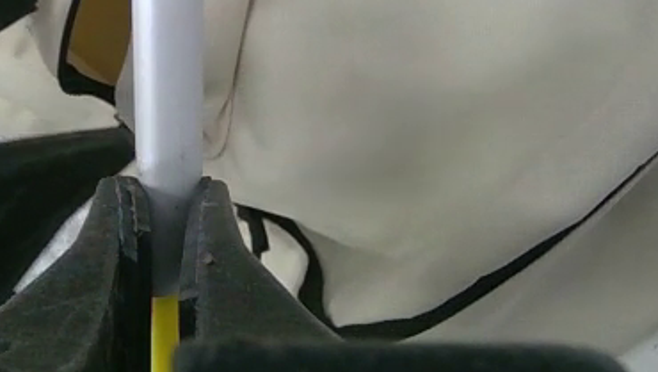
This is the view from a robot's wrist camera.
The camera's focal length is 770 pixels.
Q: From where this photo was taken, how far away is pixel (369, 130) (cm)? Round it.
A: 25
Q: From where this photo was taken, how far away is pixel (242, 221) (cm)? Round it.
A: 30
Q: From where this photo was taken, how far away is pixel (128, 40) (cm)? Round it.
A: 26
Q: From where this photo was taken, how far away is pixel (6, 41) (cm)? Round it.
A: 35
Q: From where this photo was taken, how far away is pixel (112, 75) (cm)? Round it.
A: 27
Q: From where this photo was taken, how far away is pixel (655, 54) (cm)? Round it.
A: 17
